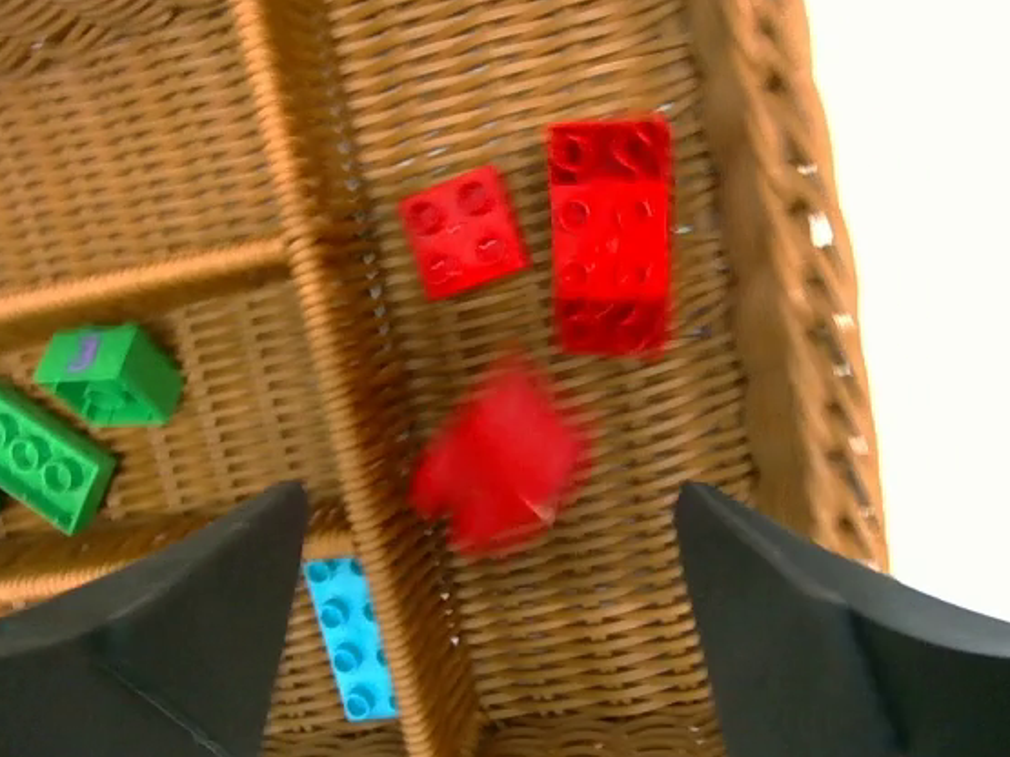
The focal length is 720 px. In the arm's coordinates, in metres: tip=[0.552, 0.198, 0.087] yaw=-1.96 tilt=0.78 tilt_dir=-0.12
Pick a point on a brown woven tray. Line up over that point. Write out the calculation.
Brown woven tray: at (175, 139)
Going straight down, the gripper lands at: (538, 451)
Offset right in the picture ≈ -0.135 m
Offset up in the picture ≈ 0.099 m
Picture right, in the arm's axes = (cos(yaw), sin(yaw)) = (cos(-1.96), sin(-1.96)) = (-0.379, -0.925)
Picture up, in the arm's axes = (-sin(yaw), cos(yaw)) = (0.925, -0.379)
Move = offset right * picture right + offset up * picture up = -0.135 * (-0.379, -0.925) + 0.099 * (0.925, -0.379) = (0.143, 0.087) m
New position = tip + move = (0.552, 0.198) + (0.143, 0.087) = (0.695, 0.285) m
Length of the move = sqrt(0.143^2 + 0.087^2) = 0.167 m
Already lined up (within 0.02 m)? 0.167 >= 0.02, so no
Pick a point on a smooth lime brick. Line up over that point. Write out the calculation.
Smooth lime brick: at (111, 373)
Going straight down, the gripper lands at: (538, 451)
Offset right in the picture ≈ -0.139 m
Offset up in the picture ≈ 0.019 m
Picture right, in the arm's axes = (cos(yaw), sin(yaw)) = (cos(-1.96), sin(-1.96)) = (-0.379, -0.925)
Picture up, in the arm's axes = (-sin(yaw), cos(yaw)) = (0.925, -0.379)
Move = offset right * picture right + offset up * picture up = -0.139 * (-0.379, -0.925) + 0.019 * (0.925, -0.379) = (0.070, 0.121) m
New position = tip + move = (0.552, 0.198) + (0.070, 0.121) = (0.622, 0.319) m
Length of the move = sqrt(0.070^2 + 0.121^2) = 0.140 m
Already lined up (within 0.02 m)? 0.140 >= 0.02, so no
